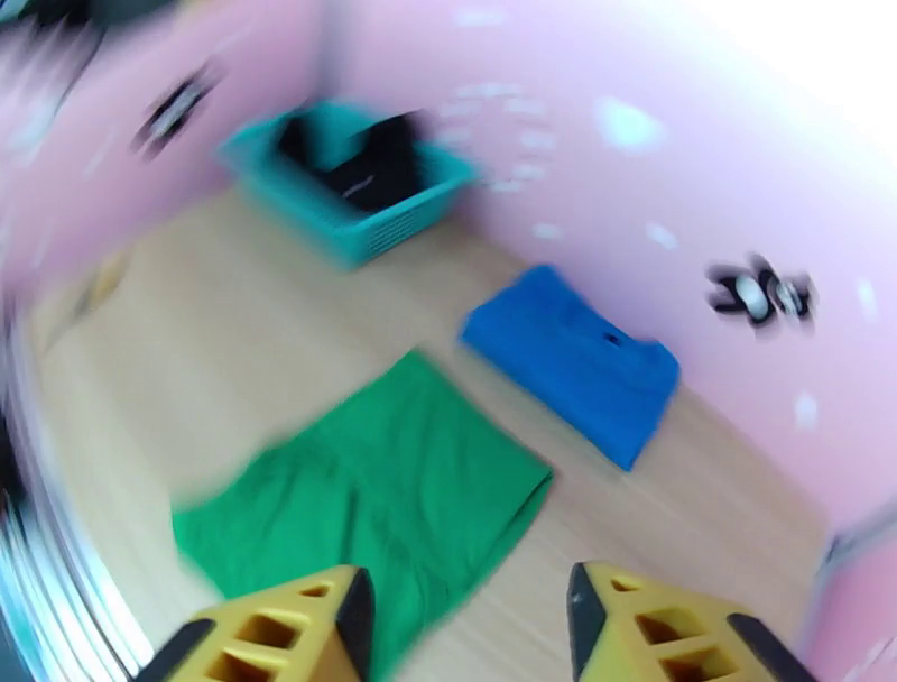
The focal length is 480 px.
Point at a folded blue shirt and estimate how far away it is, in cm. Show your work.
Position in the image: (571, 360)
Endpoints: (500, 292), (659, 421)
Apparent size = √((659 − 500)² + (421 − 292)²) = 205 px
Physical size ≈ 25.2 cm
Distance from the camera = focal length × physical size ÷ apparent size = 480 × 25.2 ÷ 205 = 59.0 cm
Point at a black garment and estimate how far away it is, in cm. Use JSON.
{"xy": [369, 162], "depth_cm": 69.8}
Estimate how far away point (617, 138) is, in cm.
50.9
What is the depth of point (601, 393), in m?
0.525
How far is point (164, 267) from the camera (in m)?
0.567
